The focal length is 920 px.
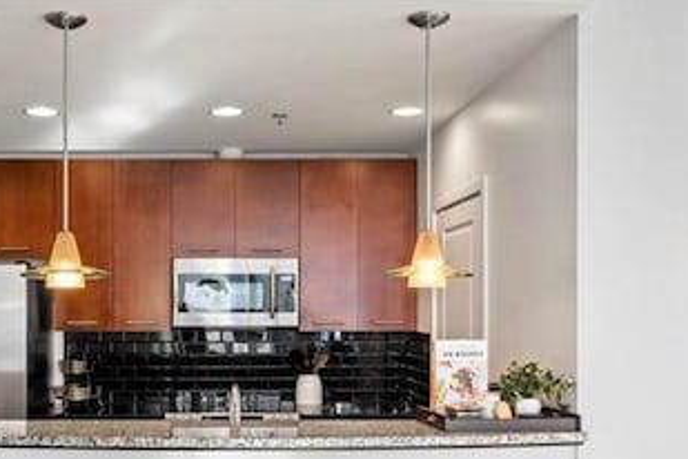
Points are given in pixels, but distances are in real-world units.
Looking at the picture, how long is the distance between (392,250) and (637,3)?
8.54 ft

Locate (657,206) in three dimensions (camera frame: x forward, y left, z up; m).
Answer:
(3.09, -1.00, 0.07)

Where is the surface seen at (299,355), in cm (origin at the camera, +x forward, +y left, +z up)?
(578, 29, -80)

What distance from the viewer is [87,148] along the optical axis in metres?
5.27

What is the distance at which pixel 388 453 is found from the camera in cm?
296

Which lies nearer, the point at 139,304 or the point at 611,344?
the point at 611,344

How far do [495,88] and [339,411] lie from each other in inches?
96.5

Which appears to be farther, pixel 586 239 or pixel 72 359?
pixel 72 359

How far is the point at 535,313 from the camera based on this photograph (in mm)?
3413

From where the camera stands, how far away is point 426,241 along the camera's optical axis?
10.1ft

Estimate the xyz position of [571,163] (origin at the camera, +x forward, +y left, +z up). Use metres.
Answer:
(3.13, -0.73, 0.21)

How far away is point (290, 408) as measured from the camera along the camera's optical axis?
224 inches

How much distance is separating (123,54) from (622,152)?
177cm

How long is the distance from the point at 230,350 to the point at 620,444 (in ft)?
10.2

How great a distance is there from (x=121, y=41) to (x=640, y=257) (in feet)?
6.18

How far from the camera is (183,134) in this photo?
16.3 feet

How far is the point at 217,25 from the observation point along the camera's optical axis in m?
3.08

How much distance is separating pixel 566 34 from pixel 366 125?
5.66ft

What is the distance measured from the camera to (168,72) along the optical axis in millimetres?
3650

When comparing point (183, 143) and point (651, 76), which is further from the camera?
point (183, 143)

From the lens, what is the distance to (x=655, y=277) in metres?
3.07
